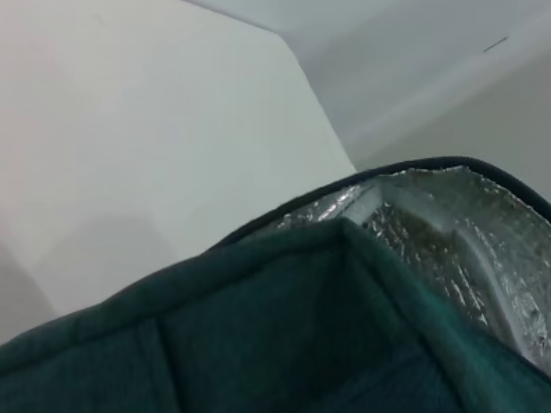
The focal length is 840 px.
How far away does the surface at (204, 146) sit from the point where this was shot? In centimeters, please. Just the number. 58.0
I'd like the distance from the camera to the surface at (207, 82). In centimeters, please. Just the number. 63.5
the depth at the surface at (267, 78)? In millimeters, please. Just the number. 744
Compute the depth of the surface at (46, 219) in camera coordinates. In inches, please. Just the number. 15.9
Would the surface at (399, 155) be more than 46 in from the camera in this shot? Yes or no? yes
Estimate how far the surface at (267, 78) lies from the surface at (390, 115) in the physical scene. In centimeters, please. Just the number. 62.0
